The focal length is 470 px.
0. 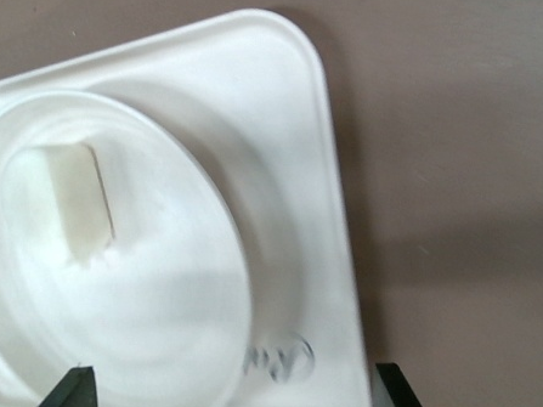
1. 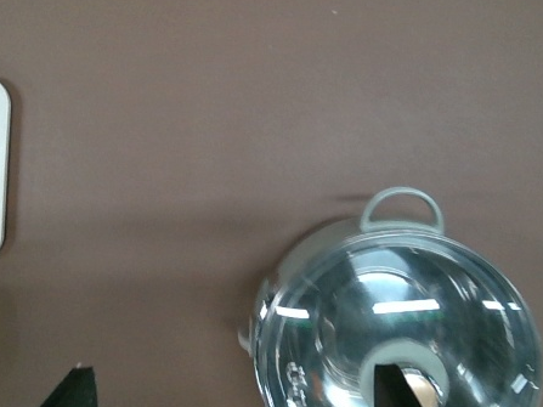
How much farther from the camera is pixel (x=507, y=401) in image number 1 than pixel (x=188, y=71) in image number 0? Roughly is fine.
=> 18 cm.
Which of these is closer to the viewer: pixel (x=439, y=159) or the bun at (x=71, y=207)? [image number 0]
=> Pixel (x=439, y=159).
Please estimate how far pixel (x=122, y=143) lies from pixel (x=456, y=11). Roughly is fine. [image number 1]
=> About 40 cm.
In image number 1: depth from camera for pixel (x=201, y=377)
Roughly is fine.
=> About 55 cm.
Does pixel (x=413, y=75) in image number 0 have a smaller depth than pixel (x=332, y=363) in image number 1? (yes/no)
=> Yes.
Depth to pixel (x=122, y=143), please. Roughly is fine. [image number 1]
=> About 54 cm.
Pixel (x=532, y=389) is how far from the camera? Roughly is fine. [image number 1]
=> About 40 cm.
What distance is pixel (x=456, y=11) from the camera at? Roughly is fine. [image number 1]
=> About 52 cm.
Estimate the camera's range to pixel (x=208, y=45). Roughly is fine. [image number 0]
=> About 22 cm.
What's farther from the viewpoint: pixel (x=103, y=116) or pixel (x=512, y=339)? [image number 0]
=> Pixel (x=103, y=116).
